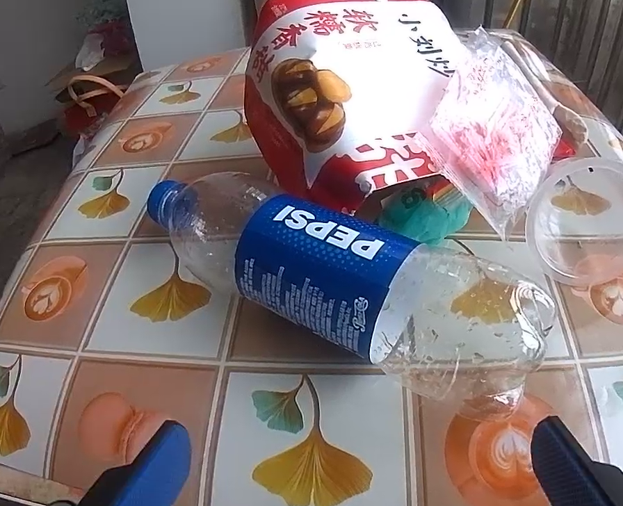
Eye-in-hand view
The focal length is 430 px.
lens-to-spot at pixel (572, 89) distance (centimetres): 45.2
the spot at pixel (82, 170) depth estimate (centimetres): 39.1
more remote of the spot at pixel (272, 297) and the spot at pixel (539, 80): spot at pixel (539, 80)
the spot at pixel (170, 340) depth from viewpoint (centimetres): 23.9
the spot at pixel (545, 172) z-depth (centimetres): 22.8
